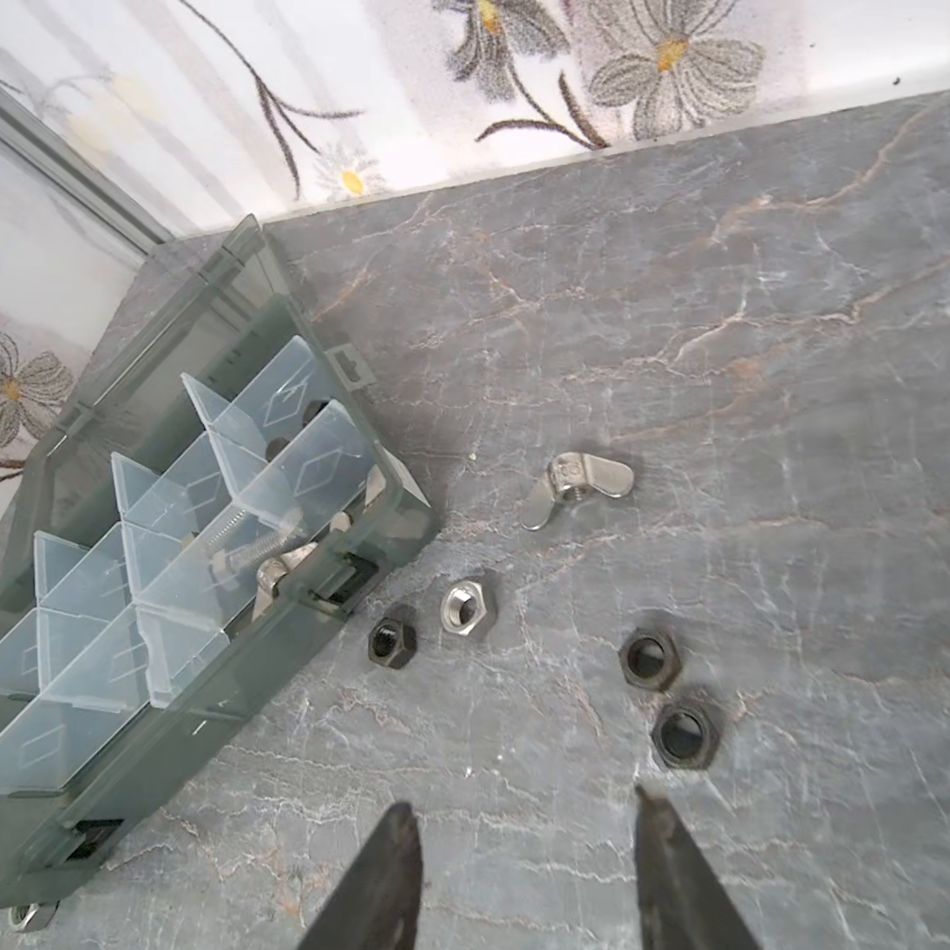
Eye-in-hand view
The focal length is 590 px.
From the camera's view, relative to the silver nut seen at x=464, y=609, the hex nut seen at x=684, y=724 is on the right.
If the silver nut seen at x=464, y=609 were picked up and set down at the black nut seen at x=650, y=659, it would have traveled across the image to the right.
